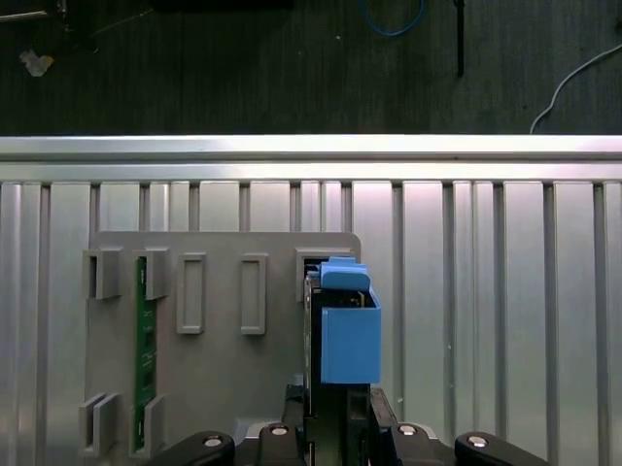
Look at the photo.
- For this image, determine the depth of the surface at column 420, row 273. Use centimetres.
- about 29.8 cm
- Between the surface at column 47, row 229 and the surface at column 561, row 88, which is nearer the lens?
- the surface at column 47, row 229
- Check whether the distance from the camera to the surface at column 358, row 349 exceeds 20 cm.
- no
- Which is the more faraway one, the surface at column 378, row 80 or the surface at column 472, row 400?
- the surface at column 378, row 80
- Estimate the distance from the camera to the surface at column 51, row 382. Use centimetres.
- about 29.5 cm
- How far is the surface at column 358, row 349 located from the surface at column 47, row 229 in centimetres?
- about 29.1 cm
